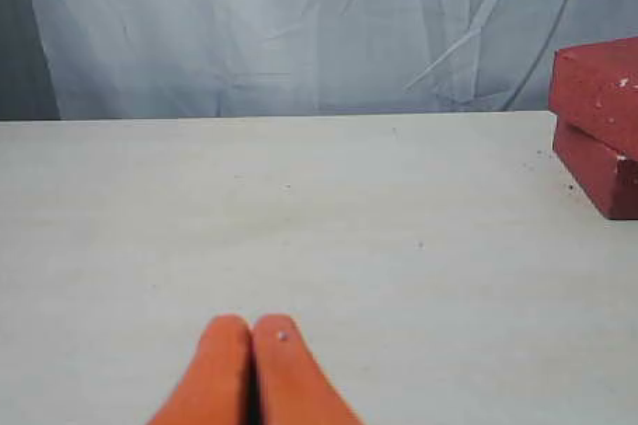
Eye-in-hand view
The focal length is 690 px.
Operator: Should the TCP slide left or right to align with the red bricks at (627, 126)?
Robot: right
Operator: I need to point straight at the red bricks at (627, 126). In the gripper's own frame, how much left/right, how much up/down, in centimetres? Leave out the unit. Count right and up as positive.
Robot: 25.9, -5.6
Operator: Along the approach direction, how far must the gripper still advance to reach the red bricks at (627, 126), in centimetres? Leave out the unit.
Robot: 35.6
